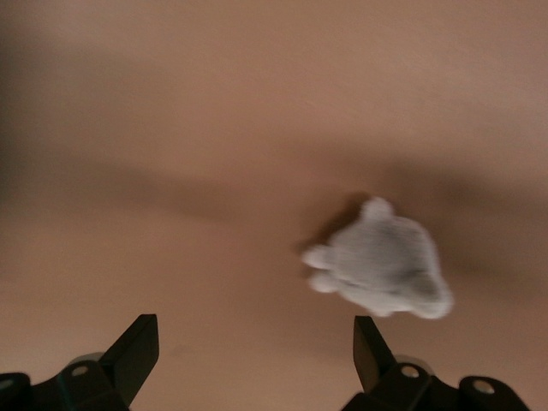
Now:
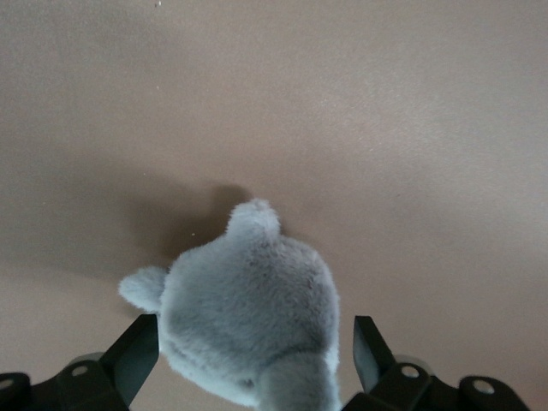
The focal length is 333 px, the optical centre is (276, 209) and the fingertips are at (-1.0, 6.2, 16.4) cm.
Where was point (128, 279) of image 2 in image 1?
[306, 252]
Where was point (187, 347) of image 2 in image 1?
[354, 280]
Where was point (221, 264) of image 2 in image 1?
[362, 235]
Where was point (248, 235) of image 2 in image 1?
[374, 217]
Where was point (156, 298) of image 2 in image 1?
[325, 261]
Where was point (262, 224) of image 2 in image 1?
[381, 210]
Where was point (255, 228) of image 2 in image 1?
[378, 213]
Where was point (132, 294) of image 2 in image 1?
[312, 260]
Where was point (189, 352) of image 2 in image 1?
[356, 282]
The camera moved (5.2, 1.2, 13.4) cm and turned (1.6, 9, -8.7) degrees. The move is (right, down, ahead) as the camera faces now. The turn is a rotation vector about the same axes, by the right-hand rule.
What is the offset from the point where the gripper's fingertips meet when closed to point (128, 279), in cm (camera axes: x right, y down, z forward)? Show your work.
Match in image 1: (306, 252)
Lens distortion: small
Without the rotation = (306, 252) rotated by (-1.6, -9, 8.7) degrees = (246, 262)
Shift in x = 246 - 128 = 118 px
Pixels from centre = 246 - 276 = -30 px
Depth = (focal length · move right - pixels from centre · move ahead) / shift = (333 · 5.2 - (-30) · 13.4) / 118 = (1731.6 - (-402)) / 118 = 2133.6 / 118 = 18.1 cm
Right of the camera = (x - centre x) · depth / focal length = (128 - 276) · 18.1 / 333 = -8.0 cm
Down from the camera = (y - centre y) · depth / focal length = (279 - 209) · 18.1 / 333 = 3.8 cm
From the fingertips = (right, down, depth) - fingertips = (-8.0, 3.8, 18.1) - (-1.0, 6.2, 16.4) = (-7.0, -2.4, 1.7) cm
Between the fingers? no
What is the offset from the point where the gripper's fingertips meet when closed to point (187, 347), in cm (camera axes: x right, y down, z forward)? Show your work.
Match in image 1: (354, 280)
Lens distortion: small
Without the rotation = (354, 280) rotated by (-1.6, -9, 8.7) degrees = (289, 295)
Shift in x = 289 - 187 = 102 px
Pixels from centre = 289 - 276 = 13 px
Depth = (focal length · move right - pixels from centre · move ahead) / shift = (333 · 5.2 - 13 · 13.4) / 102 = (1731.6 - 174.2) / 102 = 1557.4 / 102 = 15.3 cm
Right of the camera = (x - centre x) · depth / focal length = (187 - 276) · 15.3 / 333 = -4.1 cm
Down from the camera = (y - centre y) · depth / focal length = (347 - 209) · 15.3 / 333 = 6.3 cm
From the fingertips = (right, down, depth) - fingertips = (-4.1, 6.3, 15.3) - (-1.0, 6.2, 16.4) = (-3.1, 0.1, -1.1) cm
Between the fingers? maybe
